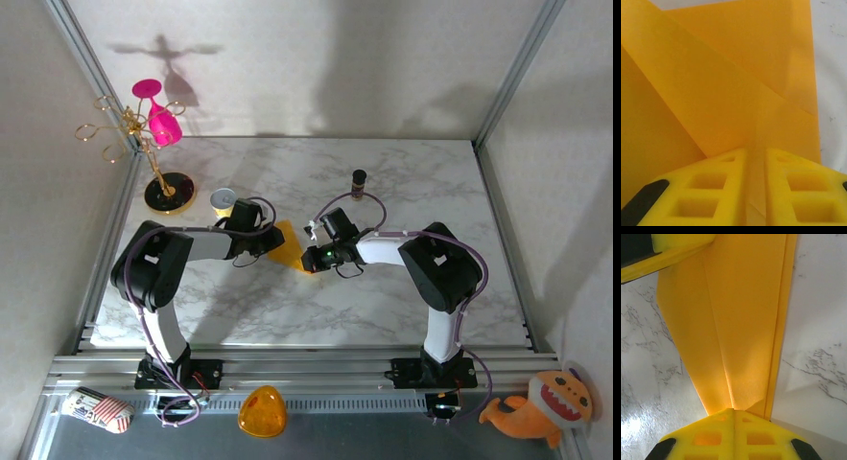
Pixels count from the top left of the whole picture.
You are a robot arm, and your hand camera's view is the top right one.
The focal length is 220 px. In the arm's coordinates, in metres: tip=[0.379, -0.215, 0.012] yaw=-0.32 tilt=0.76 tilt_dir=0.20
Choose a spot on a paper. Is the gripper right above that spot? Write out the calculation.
Paper: at (715, 85)
Spot straight below the gripper: (755, 158)
Gap right in the image ≈ -0.020 m
Gap up in the image ≈ 0.033 m
Image right, in the arm's axes = (cos(yaw), sin(yaw)) = (cos(-0.32), sin(-0.32)) = (0.949, -0.315)
Image up, in the arm's axes = (-sin(yaw), cos(yaw)) = (0.315, 0.949)
Move = gap right × image right + gap up × image up = -0.020 × (0.949, -0.315) + 0.033 × (0.315, 0.949) = (-0.009, 0.038) m
Goal = tip + move = (0.379, -0.215) + (-0.009, 0.038) = (0.370, -0.177) m
Distance to move = √((-0.009)² + 0.038²) = 0.039 m
Lined up (within 0.02 m)? 0.039 ≥ 0.02, so no
